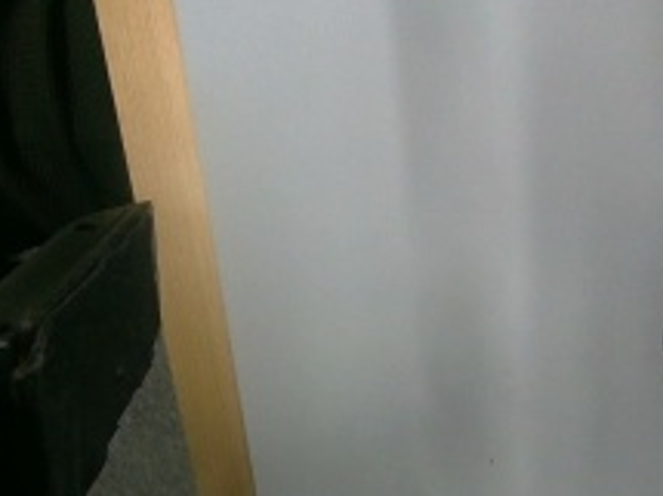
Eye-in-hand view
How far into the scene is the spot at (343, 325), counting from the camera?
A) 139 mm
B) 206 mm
B
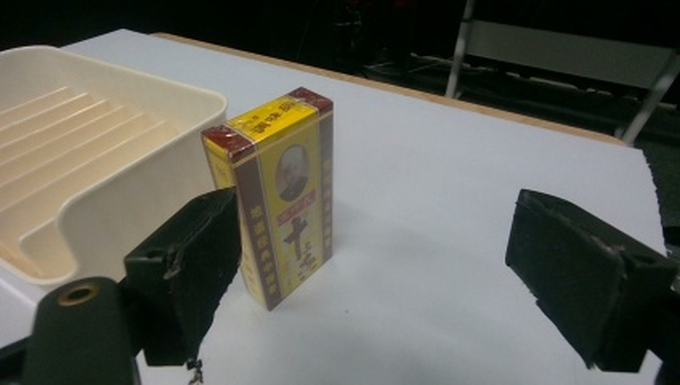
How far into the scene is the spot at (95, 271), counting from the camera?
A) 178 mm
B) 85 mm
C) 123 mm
A
